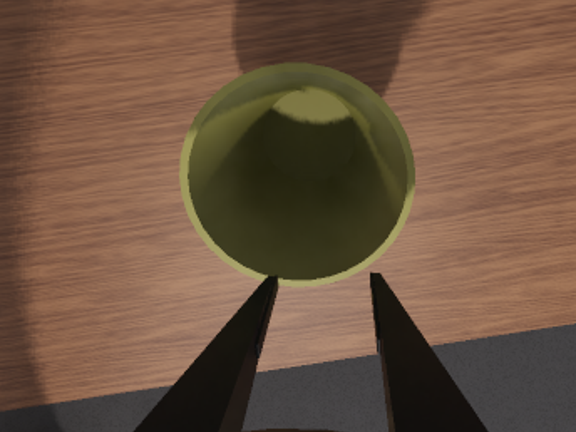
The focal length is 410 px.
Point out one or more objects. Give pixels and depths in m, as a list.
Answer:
- cup [297,174]: 0.252 m

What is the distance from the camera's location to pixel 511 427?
32.1 cm

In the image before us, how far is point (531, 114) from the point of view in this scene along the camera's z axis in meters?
0.23

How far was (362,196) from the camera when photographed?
0.20 metres

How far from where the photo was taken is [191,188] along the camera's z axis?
162 millimetres

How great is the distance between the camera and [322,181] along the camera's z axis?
0.25 m

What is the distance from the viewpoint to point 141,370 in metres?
0.32

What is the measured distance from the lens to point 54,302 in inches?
12.04

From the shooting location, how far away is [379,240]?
164 millimetres
